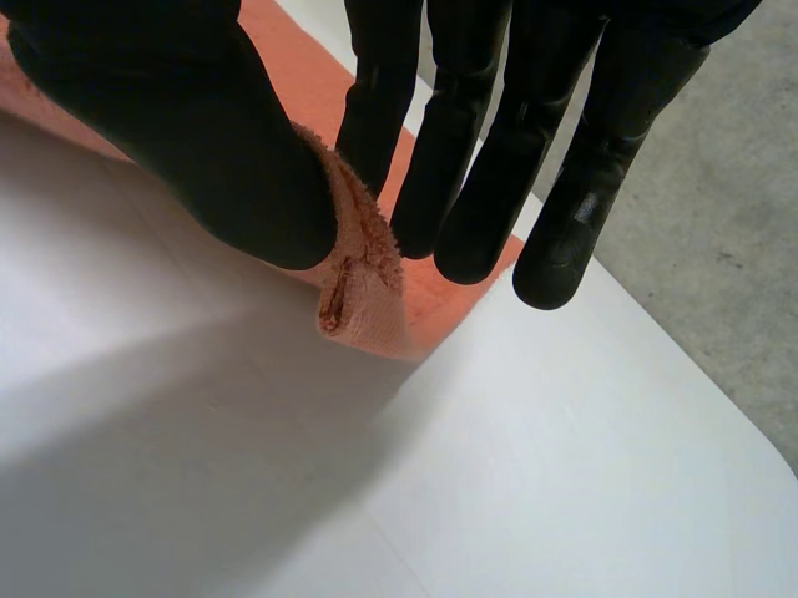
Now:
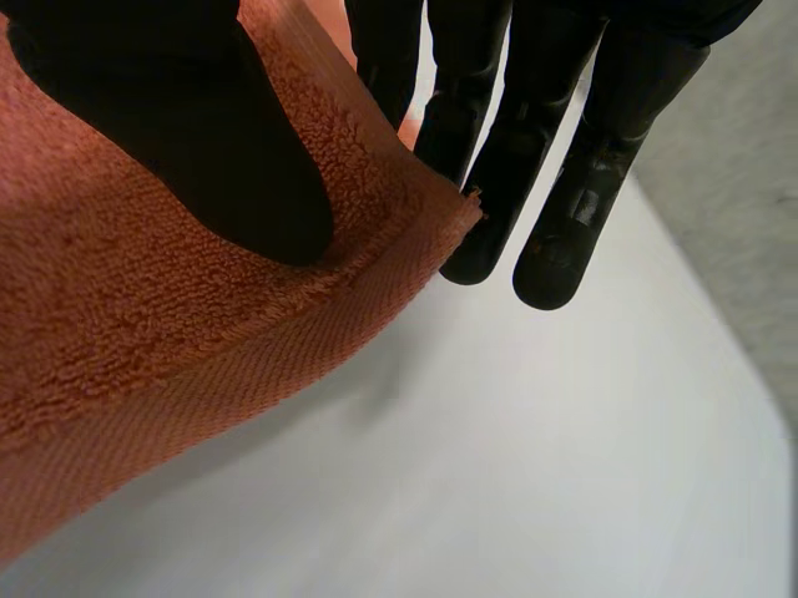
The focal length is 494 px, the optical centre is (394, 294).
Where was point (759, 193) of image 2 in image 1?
[703, 253]
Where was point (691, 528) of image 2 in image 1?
[740, 582]
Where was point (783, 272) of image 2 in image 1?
[742, 318]
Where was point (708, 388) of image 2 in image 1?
[710, 437]
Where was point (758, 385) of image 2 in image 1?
[749, 426]
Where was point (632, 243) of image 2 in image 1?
[609, 315]
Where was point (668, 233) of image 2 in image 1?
[634, 298]
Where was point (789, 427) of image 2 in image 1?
[788, 462]
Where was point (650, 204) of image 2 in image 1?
[613, 276]
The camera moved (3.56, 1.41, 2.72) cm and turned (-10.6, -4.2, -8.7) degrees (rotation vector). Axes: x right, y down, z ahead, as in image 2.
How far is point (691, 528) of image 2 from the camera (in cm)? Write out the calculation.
Match in image 1: (740, 582)
Lens distortion: small
Corrected for the turn = (740, 582) rotated by (10.6, 4.2, 8.7) degrees = (720, 529)
Disparity in x = 720 − 691 = 29 px
Pixels from centre = 720 − 394 = 326 px
Depth = (focal length × move right − pixels from centre × move ahead) / disparity = (494 × 3.56 − 326 × 2.72) / 29 = (1758.64 − 886.72) / 29 = 871.92 / 29 = 30.1 cm
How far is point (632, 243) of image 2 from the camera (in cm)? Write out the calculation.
Match in image 1: (609, 315)
Lens distortion: small
Corrected for the turn = (609, 315) rotated by (10.6, 4.2, 8.7) degrees = (655, 259)
Disparity in x = 655 − 632 = 23 px
Pixels from centre = 655 − 394 = 261 px
Depth = (focal length × move right − pixels from centre × move ahead) / disparity = (494 × 3.56 − 261 × 2.72) / 23 = (1758.64 − 709.92) / 23 = 1048.72 / 23 = 45.6 cm
